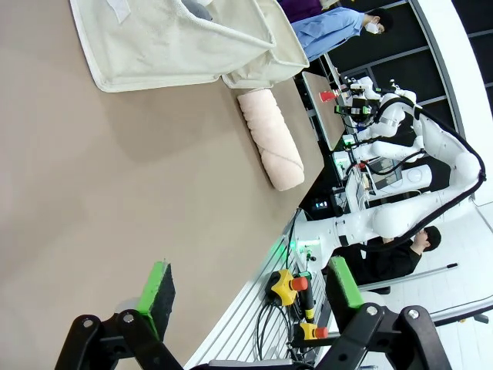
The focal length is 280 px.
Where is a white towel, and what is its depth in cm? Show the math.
Position in the image: (269, 131)
Edge pixels: (254, 91), (292, 187)
Size in the image = √((292 - 254)² + (187 - 91)²) = 103 px
Actual size ≈ 20.9 cm
Distance = focal length × actual size / size in the image = 280 × 20.9 / 103 = 56.8 cm
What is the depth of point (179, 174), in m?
0.36
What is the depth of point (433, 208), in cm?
73.5
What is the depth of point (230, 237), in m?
0.42
